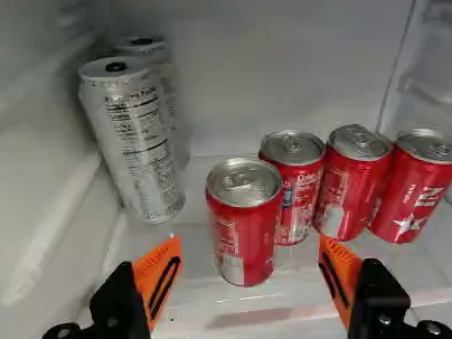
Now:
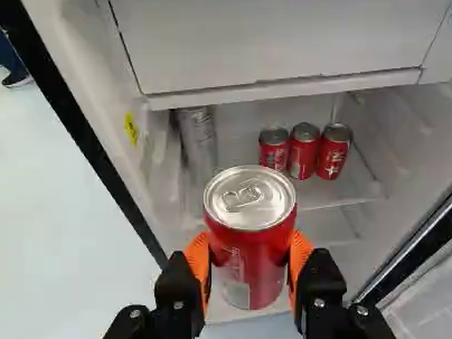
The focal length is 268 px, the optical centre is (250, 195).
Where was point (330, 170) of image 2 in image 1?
[403, 224]
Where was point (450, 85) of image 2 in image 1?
out of view
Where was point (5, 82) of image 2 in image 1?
out of view
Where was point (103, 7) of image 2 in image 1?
out of view
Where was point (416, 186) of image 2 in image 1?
out of view
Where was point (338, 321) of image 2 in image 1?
on the gripper
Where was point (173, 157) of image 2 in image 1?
[60, 183]
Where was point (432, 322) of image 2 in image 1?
out of view
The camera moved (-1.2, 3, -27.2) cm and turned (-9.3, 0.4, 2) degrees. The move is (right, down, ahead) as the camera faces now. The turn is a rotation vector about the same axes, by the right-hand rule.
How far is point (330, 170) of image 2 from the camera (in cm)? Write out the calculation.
Match in image 1: (403, 224)
Lens distortion: small
Corrected for the turn = (403, 224) rotated by (9.3, -0.4, -2) degrees = (400, 175)
Parallax in x = 400 - 330 = 70 px
Pixels from centre = 400 - 250 = 150 px
Depth = (focal length * move right - pixels from centre * move ahead) / parallax = (268 * (-1.2) - 150 * (-27.2)) / 70 = (-321.6 - (-4080)) / 70 = 3758.4 / 70 = 53.7 cm
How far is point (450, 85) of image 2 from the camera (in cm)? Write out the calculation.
Match in image 1: out of view, so can't triangulate
Depth by eye: about 34.4 cm
